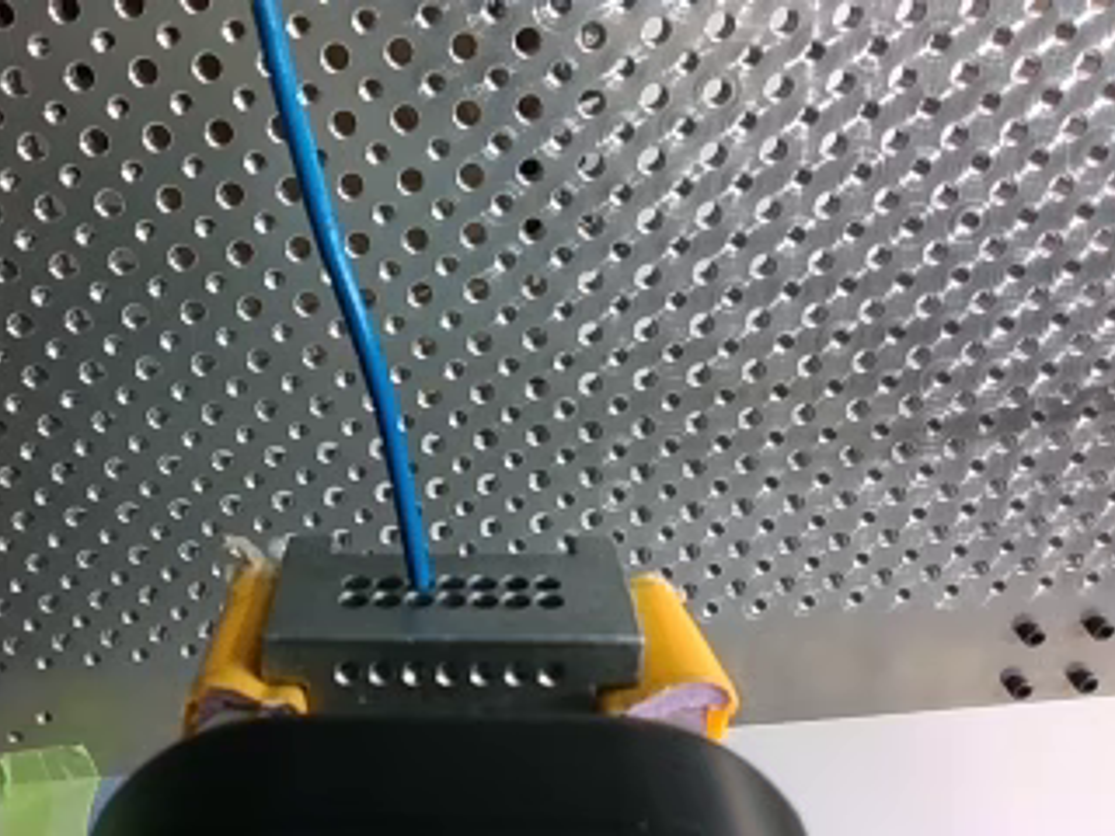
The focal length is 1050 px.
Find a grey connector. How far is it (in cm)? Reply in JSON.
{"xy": [447, 614], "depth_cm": 11.4}
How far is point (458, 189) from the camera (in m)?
0.350
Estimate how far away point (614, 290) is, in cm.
36.9
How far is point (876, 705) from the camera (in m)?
0.471
